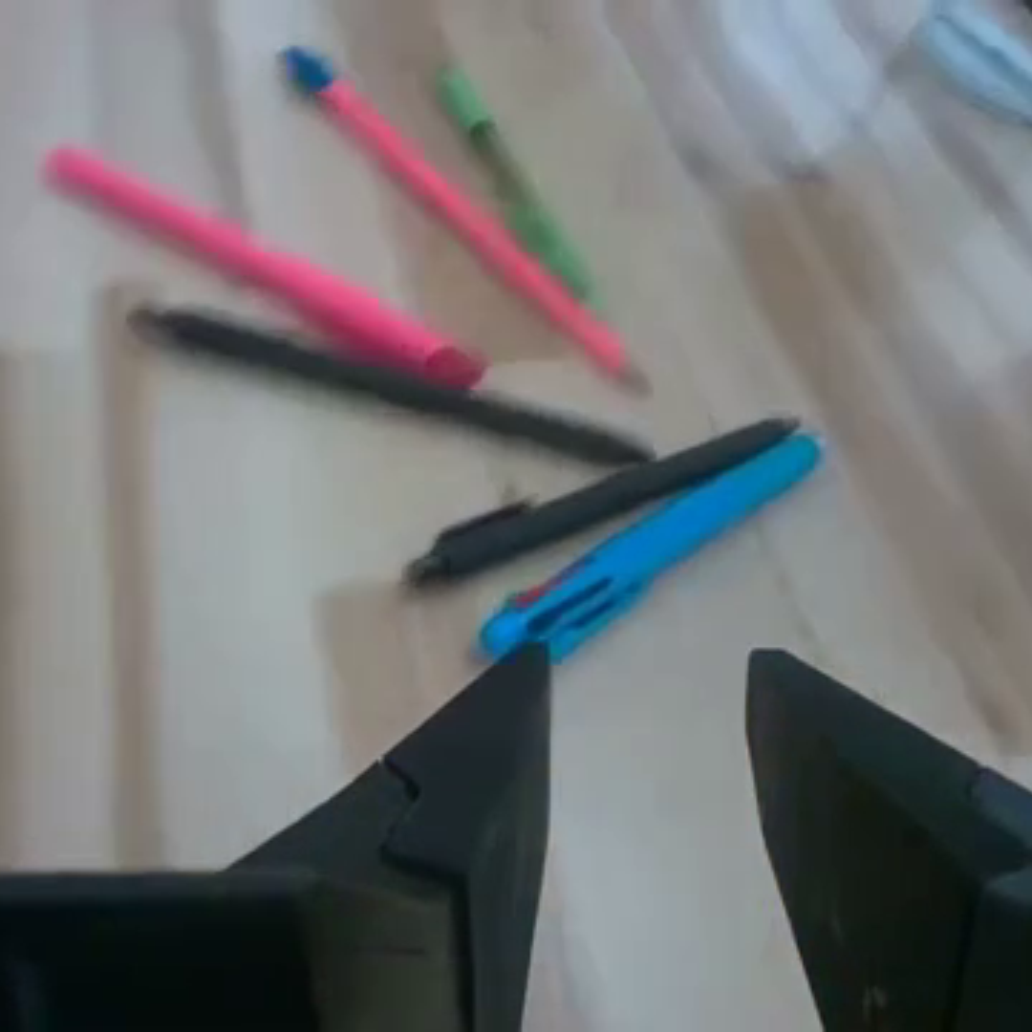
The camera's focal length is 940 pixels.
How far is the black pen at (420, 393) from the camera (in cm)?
25.6
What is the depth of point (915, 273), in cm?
39.9
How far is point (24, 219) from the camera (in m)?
0.254
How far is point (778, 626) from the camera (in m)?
0.258
